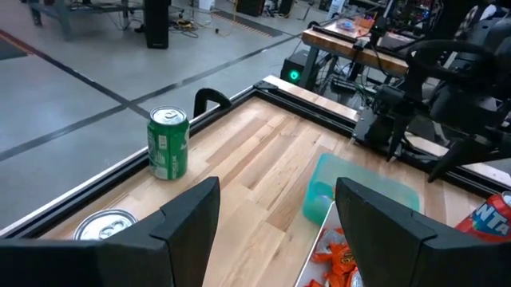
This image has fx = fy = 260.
**Question:** Teleop here, how wide is the green can @ column 169, row 123 so I can set the jaws? Use a full sentence.
**Answer:** Side to side, the width of the green can @ column 169, row 123 is about 62 millimeters.

**Question:** Now determine: the silver soda can @ column 108, row 222 or the green can @ column 169, row 123, which is farther from the camera? Use a full sentence.
**Answer:** Between the silver soda can @ column 108, row 222 and the green can @ column 169, row 123, the one lying at greater depth is the green can.

**Question:** How long is the green can @ column 169, row 123? Use a full sentence.
**Answer:** The longest side of the green can @ column 169, row 123 is approximately 124 millimeters.

